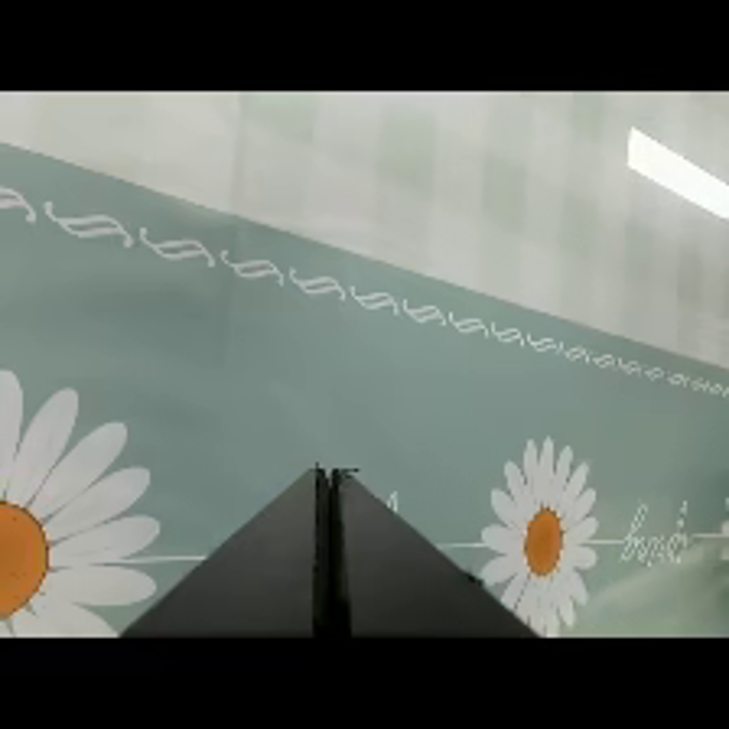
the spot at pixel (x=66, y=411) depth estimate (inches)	10.4
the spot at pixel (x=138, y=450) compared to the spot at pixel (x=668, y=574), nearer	spot at pixel (x=138, y=450)
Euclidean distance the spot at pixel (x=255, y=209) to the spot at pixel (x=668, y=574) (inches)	16.7
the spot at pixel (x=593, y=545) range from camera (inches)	19.5
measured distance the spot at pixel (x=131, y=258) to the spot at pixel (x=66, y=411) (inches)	2.3
